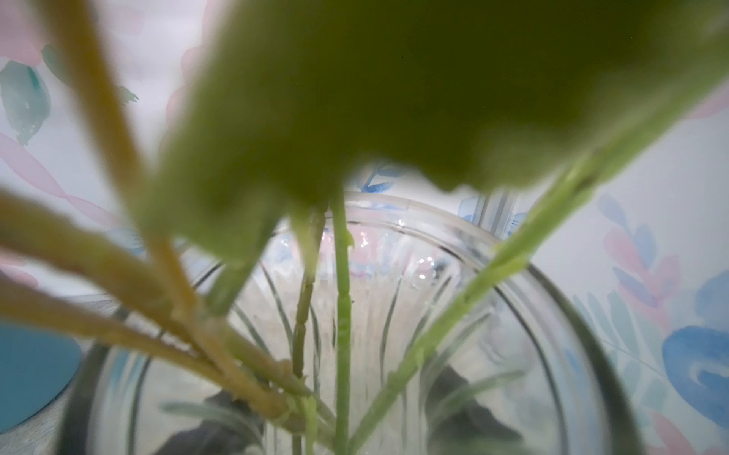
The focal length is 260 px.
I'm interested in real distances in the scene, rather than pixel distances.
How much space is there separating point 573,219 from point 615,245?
0.046 metres

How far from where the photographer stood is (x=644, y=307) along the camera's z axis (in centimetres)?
21.9

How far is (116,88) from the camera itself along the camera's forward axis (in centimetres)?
28.8

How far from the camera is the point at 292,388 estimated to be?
0.646 ft

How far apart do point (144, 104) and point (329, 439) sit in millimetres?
410

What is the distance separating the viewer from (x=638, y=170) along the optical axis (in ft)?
0.713

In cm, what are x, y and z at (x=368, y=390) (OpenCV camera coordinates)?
(2.4, 15.7, 26.1)

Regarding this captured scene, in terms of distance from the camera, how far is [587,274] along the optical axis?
0.869 feet

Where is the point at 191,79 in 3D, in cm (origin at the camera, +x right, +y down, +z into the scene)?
(-17.3, -15.7, 28.9)

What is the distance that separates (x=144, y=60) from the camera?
0.908ft

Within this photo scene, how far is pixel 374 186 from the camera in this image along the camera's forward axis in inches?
14.62

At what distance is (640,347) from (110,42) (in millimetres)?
576

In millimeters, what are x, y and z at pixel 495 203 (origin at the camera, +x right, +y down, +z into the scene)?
(219, -32, 371)

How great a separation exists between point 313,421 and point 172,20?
0.356m

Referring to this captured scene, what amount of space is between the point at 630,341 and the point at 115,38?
57.0 centimetres

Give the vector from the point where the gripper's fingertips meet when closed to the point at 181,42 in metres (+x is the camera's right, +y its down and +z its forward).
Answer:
(-0.172, -0.235, 0.178)

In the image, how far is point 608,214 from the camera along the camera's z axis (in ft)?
0.794

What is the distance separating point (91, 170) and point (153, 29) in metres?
0.189

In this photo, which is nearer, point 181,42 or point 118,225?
point 181,42

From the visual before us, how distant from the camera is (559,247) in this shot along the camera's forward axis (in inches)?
11.56

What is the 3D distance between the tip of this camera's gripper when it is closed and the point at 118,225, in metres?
0.427
